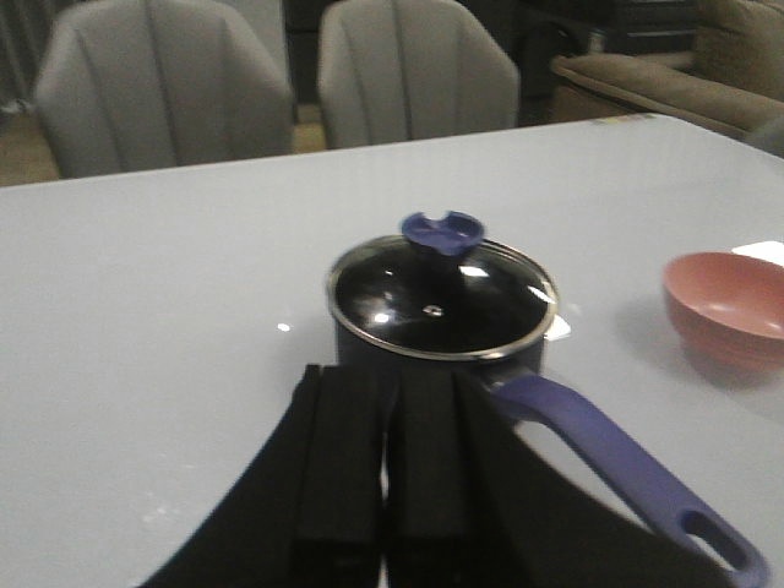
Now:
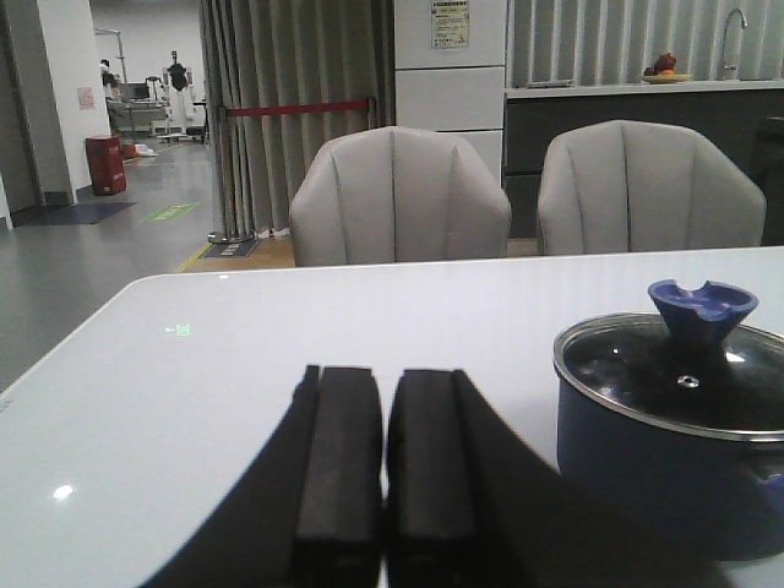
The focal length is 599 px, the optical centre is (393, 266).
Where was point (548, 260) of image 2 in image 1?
[325, 155]
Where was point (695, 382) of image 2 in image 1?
[438, 311]
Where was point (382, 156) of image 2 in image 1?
[138, 30]
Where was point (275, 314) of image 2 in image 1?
[32, 246]
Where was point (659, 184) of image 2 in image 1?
[430, 58]
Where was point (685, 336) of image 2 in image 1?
[433, 267]
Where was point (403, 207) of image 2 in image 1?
[173, 89]
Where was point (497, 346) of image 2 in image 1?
[282, 260]
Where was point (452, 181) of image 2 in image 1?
[225, 58]
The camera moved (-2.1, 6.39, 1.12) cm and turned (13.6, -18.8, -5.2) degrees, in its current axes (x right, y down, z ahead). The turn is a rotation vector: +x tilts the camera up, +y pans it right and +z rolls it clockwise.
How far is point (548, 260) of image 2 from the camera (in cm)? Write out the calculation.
In image 1: (325, 155)
Lens distortion: small
Without the rotation = (325, 155) rotated by (-13.6, 18.8, 5.2) degrees = (528, 302)
Disparity in y = 302 - 260 = 42 px
Pixels from centre = 302 - 266 = 36 px
Depth = (focal length * move down - pixels from centre * move ahead) / disparity = (599 * 6.39 - 36 * 1.12) / 42 = (3827.61 - 40.32) / 42 = 3787.29 / 42 = 90.2 cm
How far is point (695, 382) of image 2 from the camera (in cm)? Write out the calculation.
In image 1: (438, 311)
Lens distortion: small
Without the rotation = (438, 311) rotated by (-13.6, 18.8, 5.2) degrees = (645, 485)
Disparity in y = 485 - 382 = 103 px
Pixels from centre = 485 - 266 = 219 px
Depth = (focal length * move down - pixels from centre * move ahead) / disparity = (599 * 6.39 - 219 * 1.12) / 103 = (3827.61 - 245.28) / 103 = 3582.33 / 103 = 34.8 cm
